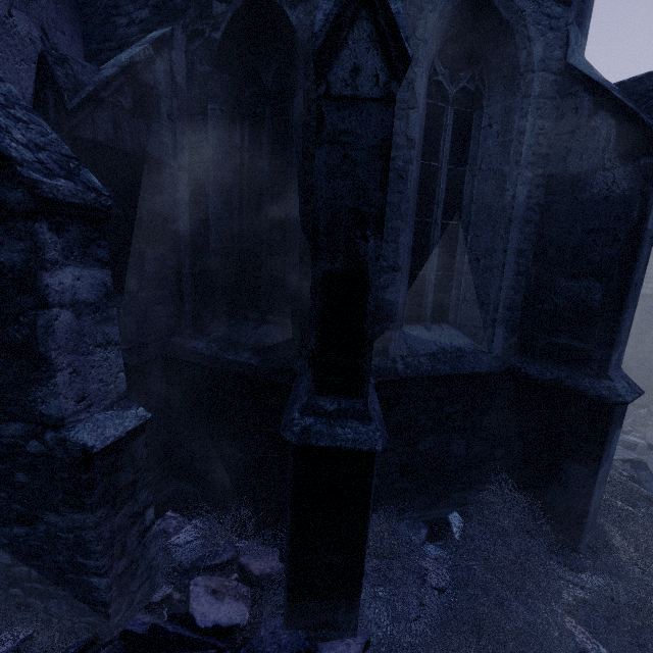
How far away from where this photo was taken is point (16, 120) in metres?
2.32

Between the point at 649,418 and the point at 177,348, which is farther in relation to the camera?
the point at 649,418

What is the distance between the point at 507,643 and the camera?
2.91 metres

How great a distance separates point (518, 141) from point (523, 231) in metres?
1.00

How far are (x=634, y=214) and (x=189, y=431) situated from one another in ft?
18.6

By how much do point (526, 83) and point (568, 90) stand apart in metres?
0.48

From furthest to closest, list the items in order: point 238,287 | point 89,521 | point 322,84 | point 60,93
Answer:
point 238,287, point 60,93, point 89,521, point 322,84

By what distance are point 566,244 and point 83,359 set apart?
4.97 meters

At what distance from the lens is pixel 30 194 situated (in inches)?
81.4

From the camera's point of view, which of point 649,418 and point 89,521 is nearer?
point 89,521

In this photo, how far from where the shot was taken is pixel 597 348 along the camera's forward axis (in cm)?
363

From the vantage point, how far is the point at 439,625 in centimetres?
299

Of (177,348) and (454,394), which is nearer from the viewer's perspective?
(454,394)

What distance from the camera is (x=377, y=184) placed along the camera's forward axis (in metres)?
2.19

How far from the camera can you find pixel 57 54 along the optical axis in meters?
3.13

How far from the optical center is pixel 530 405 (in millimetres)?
4109

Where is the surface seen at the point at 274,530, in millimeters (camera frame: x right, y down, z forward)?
(-630, 2489, 3992)

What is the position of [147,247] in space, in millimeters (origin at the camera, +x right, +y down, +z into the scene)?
(-2182, -964, 3979)

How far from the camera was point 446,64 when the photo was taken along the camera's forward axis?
377 centimetres

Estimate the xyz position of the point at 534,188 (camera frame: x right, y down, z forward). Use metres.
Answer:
(2.45, -1.63, 3.85)

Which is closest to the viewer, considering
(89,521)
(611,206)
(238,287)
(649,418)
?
(89,521)

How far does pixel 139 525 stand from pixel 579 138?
6006 millimetres

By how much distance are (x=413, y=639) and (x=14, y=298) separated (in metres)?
4.35
